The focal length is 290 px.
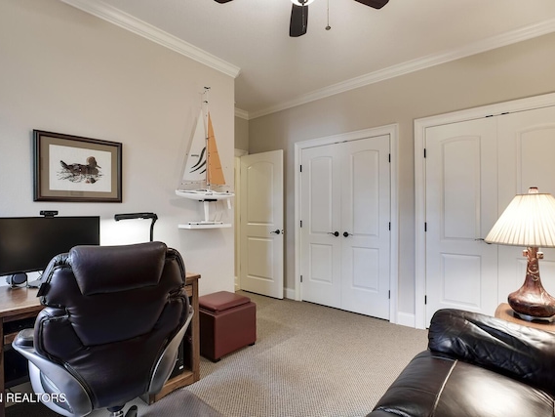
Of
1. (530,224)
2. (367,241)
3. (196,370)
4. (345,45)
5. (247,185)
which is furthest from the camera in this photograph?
(247,185)

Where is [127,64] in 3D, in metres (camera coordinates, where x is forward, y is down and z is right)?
(2.40, -1.14, -1.19)

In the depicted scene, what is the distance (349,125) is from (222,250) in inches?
81.8

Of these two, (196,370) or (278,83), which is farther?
(278,83)

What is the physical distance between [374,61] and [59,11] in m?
2.65

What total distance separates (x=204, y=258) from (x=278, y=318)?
1164 millimetres

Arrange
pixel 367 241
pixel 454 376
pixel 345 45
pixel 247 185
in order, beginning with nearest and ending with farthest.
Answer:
1. pixel 454 376
2. pixel 345 45
3. pixel 367 241
4. pixel 247 185

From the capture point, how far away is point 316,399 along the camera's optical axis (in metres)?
1.90

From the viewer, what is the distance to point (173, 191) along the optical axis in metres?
2.69

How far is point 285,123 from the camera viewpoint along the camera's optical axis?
4147mm

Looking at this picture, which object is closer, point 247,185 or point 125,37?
point 125,37

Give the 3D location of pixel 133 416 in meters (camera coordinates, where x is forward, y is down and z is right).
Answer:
(1.57, 1.09, -0.75)

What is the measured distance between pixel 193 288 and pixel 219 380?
0.70 m

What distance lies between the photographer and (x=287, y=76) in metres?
3.36

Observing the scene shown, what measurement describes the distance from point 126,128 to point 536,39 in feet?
11.4

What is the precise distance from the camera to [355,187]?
11.4 feet

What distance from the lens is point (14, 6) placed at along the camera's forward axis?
1.91 meters

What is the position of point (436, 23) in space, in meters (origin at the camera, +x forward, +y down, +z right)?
(2.38, -1.52, 1.31)

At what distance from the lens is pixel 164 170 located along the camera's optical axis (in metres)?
2.63

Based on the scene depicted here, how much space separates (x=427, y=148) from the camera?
295cm

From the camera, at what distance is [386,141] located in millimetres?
3230

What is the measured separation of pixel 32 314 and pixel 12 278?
484 millimetres

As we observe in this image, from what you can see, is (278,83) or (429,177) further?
(278,83)
